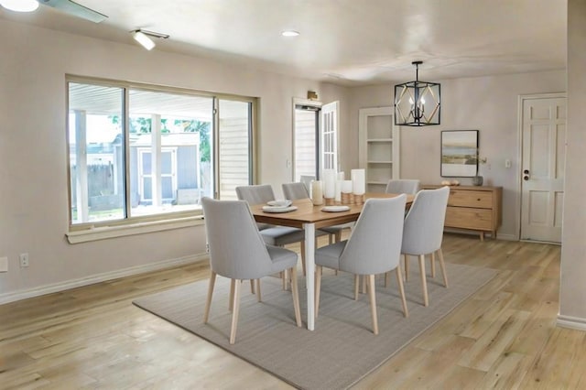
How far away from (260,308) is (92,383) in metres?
1.39

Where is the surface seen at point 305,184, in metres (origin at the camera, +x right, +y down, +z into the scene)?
(0.14, -0.12, 5.00)

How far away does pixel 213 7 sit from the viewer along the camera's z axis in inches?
130

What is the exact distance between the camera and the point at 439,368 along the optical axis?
2.54 m

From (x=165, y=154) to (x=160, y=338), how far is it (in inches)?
101

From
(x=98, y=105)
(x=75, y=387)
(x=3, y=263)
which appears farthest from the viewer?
(x=98, y=105)

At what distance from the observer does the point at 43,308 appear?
358cm

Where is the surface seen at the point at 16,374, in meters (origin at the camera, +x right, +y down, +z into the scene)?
(-1.54, 1.00, 2.52)

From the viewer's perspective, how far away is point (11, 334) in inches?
121

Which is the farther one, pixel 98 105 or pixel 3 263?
pixel 98 105

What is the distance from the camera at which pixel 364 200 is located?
405 cm

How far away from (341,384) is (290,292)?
160 cm

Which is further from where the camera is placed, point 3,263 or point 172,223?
point 172,223

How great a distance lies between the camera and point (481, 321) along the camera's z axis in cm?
326

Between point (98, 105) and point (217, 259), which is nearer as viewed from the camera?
point (217, 259)

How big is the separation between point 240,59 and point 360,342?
3.54 metres

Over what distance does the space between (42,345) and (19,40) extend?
2.48 metres

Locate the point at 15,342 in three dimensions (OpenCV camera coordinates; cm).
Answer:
(-181, 96, 295)

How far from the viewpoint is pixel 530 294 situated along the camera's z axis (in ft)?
12.7

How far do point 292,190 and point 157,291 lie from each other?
5.50 feet

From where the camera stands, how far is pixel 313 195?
3.87 m

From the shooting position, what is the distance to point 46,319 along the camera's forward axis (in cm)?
337

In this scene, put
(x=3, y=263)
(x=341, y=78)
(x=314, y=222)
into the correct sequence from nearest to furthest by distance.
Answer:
1. (x=314, y=222)
2. (x=3, y=263)
3. (x=341, y=78)
